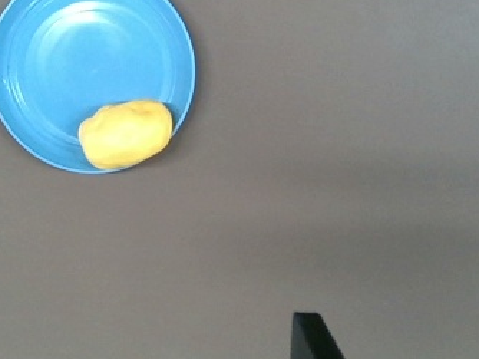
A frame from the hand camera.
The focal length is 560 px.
Someone directly behind the camera, looking where it looks, wants to face the potato. Should they turn right or left?
Left
Looking at this photo's reflection in a mirror, which side of the picture is the potato on, left or right?
Right
